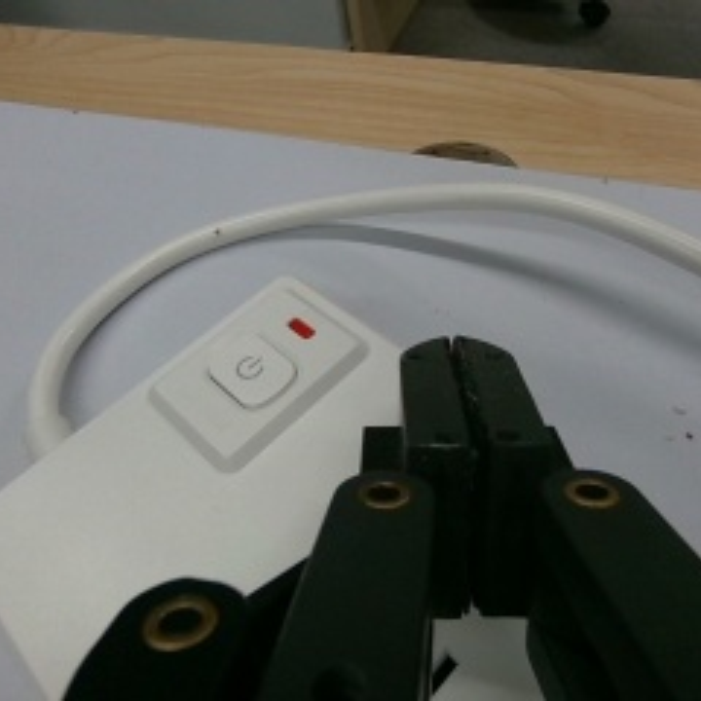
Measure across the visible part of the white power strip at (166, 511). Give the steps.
Physical span ≈ 8.3 cm
Endpoints: (10, 631), (389, 343)
Span in pixels = sqrt((389 - 10)^2 + (631 - 343)^2) = 476 px
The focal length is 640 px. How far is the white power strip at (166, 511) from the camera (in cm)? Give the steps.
Depth = focal length * physical span / span in pixels = 640 * 8.3 / 476 = 11.2 cm
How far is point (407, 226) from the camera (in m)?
0.190
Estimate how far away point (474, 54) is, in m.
1.480
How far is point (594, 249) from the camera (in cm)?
17.8
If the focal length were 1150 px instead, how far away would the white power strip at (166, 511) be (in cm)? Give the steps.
Depth = focal length * physical span / span in pixels = 1150 * 8.3 / 476 = 20.1 cm
